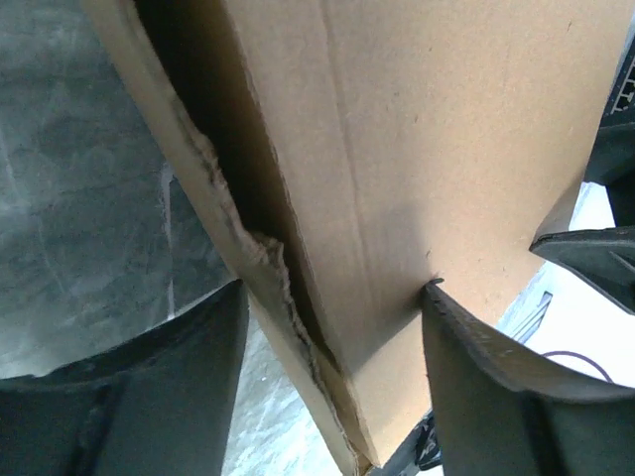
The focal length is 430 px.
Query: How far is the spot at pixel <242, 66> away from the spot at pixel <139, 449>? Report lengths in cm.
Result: 6.5 centimeters
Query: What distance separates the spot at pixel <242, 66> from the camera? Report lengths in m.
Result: 0.070 meters
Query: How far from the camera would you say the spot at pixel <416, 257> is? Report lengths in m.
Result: 0.129 meters
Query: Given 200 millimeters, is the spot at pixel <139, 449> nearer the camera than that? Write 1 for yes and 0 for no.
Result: 1
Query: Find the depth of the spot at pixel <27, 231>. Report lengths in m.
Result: 0.107 meters
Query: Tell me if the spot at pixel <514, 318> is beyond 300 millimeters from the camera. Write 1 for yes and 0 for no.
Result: 1
